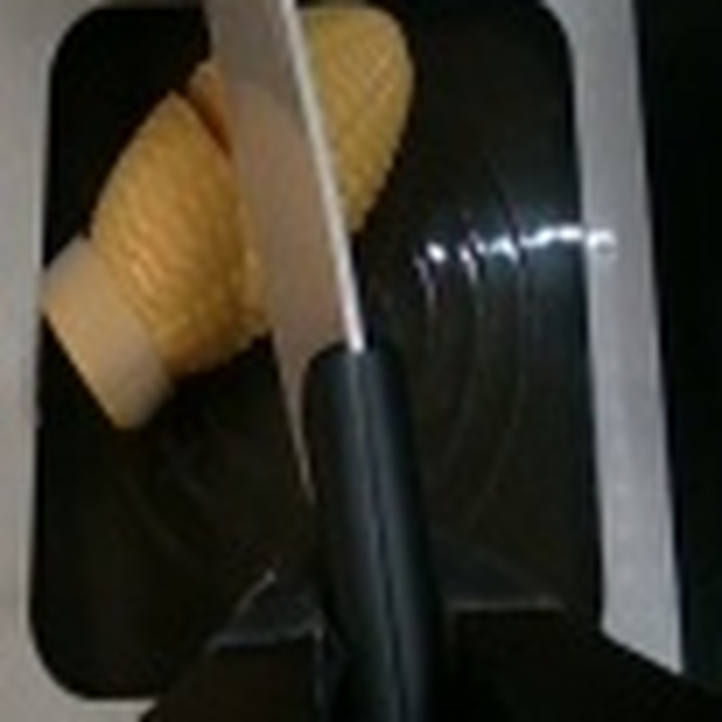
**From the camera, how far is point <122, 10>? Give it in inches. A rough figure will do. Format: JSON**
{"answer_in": 10}

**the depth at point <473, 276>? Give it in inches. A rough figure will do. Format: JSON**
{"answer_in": 9}

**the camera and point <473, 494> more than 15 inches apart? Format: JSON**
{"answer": false}

